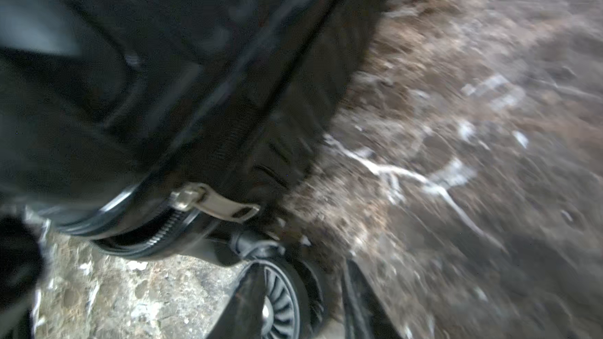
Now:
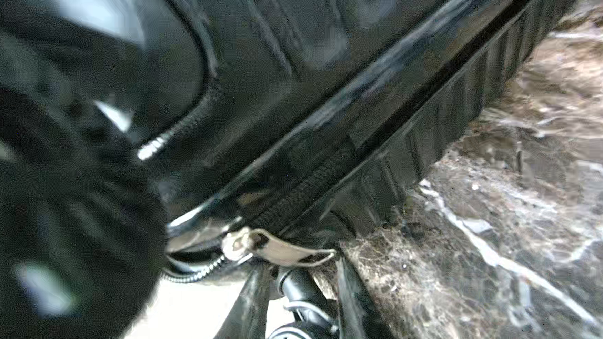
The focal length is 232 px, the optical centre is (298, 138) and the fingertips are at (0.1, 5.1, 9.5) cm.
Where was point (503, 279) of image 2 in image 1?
[383, 178]
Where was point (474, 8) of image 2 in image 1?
[306, 4]
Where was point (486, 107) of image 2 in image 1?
[354, 71]
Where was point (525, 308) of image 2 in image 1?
[396, 191]
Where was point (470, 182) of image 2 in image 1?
[356, 126]
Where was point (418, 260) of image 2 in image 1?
[334, 190]
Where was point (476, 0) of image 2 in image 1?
out of view
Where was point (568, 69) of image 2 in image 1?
[396, 35]
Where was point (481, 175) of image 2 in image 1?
[361, 119]
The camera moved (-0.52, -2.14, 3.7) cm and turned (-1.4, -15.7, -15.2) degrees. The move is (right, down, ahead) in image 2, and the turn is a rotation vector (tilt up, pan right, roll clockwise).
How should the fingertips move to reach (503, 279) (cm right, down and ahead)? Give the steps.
Match in image 1: (383, 178)
Lens distortion: small
Without the rotation = (383, 178) rotated by (1.4, 15.7, 15.2) degrees = (448, 211)
Disparity in y = 211 - 279 = -68 px
Pixels from centre = 211 - 138 = 73 px
Depth = (focal length * move down - pixels from centre * move ahead) / disparity = (232 * (-2.14) - 73 * 3.7) / (-68) = (-496.48 - 270.1) / (-68) = -766.58 / (-68) = 11.3 cm
Right of the camera: about 10.0 cm
Down from the camera: about 6.4 cm
From the fingertips = (right, down, depth) - fingertips = (10.0, 6.4, 11.3) - (0.1, 5.1, 9.5) = (9.9, 1.3, 1.8) cm
Would the fingertips close on that exact spot? no
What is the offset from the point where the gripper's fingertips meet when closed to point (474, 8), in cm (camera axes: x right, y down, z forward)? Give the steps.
Match in image 1: (306, 4)
Lens distortion: small
Without the rotation = (306, 4) rotated by (1.4, 15.7, 15.2) degrees = (412, 3)
Disparity in x = 412 - 474 = -62 px
Pixels from centre = 412 - 298 = 114 px
Depth = (focal length * move right - pixels from centre * move ahead) / disparity = (232 * (-0.52) - 114 * 3.7) / (-62) = (-120.64 - 421.8) / (-62) = -542.44 / (-62) = 8.7 cm
Right of the camera: about 6.7 cm
Down from the camera: about -4.6 cm
From the fingertips = (right, down, depth) - fingertips = (6.7, -4.6, 8.7) - (0.1, 5.1, 9.5) = (6.6, -9.7, -0.8) cm
Would the fingertips close on that exact spot? no
